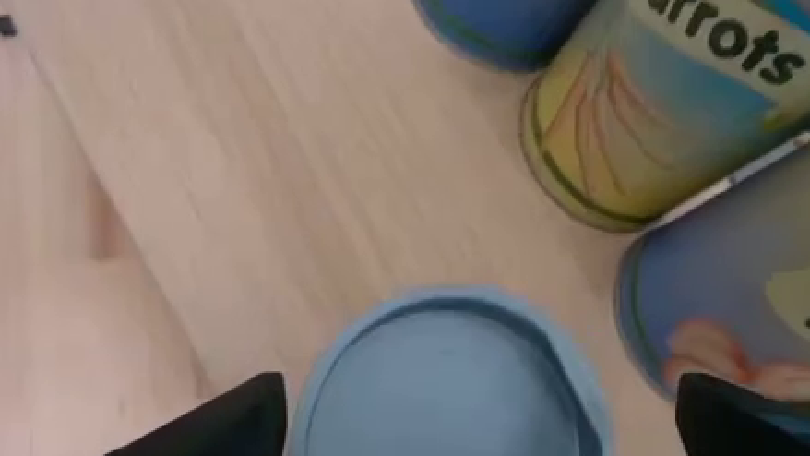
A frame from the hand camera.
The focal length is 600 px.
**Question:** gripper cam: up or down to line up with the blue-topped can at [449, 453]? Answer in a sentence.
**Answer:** For the fingers to point right at the blue-topped can at [449, 453], the wrist-cam view says move down.

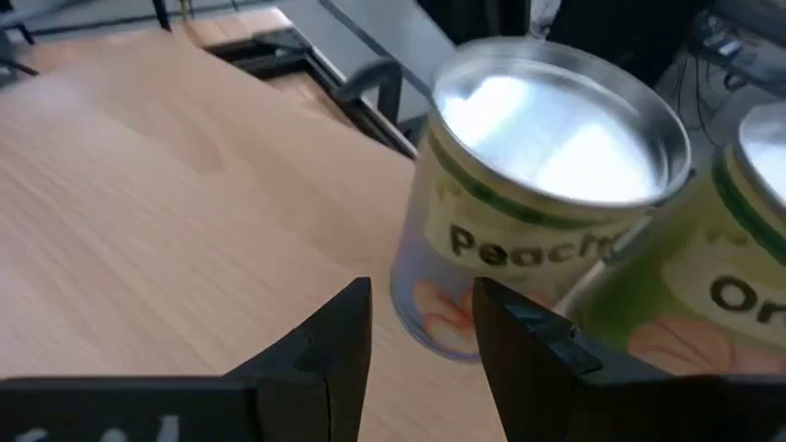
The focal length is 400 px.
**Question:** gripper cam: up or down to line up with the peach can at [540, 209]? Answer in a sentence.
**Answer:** For the fingers to point right at the peach can at [540, 209], the wrist-cam view says move up.

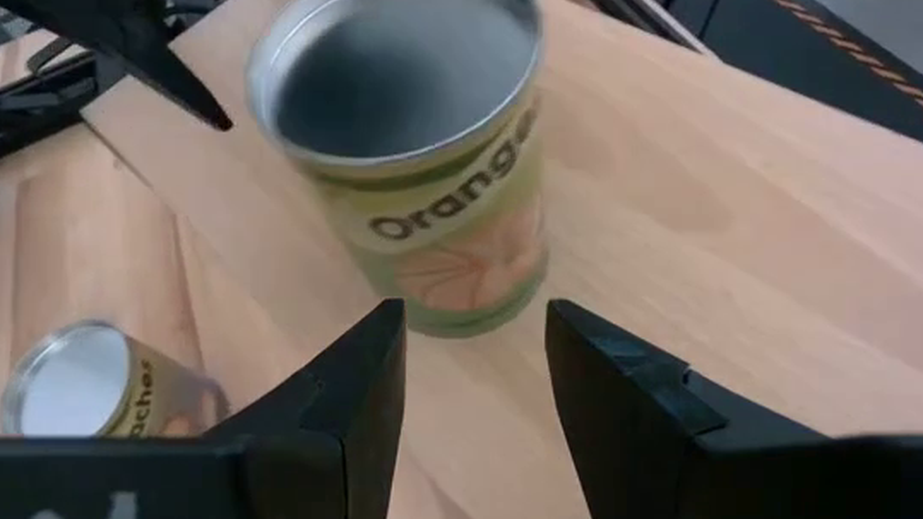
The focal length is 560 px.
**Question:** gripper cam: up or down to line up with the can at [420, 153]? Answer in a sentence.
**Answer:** For the fingers to point right at the can at [420, 153], the wrist-cam view says move up.

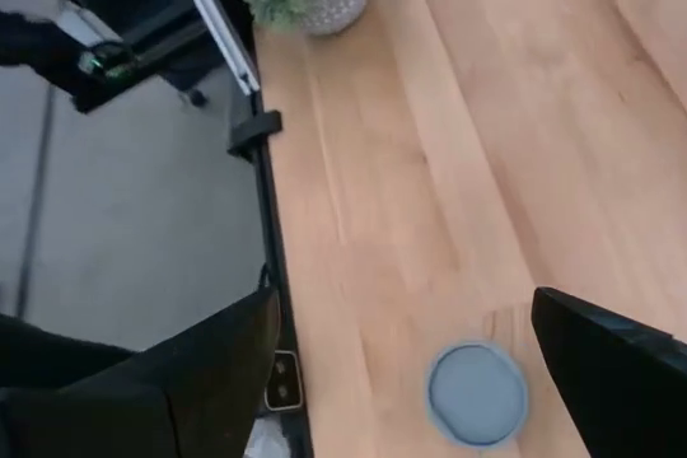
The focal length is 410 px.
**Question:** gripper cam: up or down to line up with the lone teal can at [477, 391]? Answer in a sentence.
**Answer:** For the fingers to point right at the lone teal can at [477, 391], the wrist-cam view says move down.

